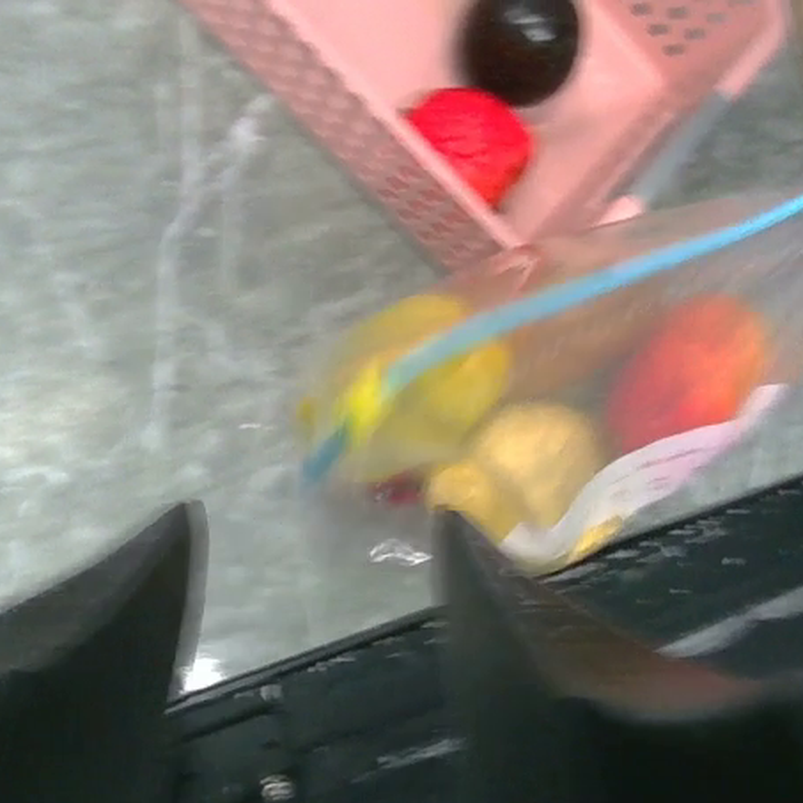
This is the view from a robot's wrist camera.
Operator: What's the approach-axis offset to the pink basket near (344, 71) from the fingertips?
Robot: Around 0.234 metres forward.
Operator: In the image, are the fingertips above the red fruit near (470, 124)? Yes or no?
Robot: No.
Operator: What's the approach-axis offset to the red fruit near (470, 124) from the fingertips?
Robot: Around 0.250 metres forward.
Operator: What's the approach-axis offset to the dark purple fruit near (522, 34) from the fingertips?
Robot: Around 0.305 metres forward.
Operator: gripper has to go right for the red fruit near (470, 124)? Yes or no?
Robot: yes
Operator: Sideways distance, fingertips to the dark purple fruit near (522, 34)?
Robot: It comes to 0.087 metres to the right.
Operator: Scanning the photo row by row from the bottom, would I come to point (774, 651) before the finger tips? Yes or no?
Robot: Yes.
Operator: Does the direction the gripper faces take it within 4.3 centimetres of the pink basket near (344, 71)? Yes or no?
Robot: yes
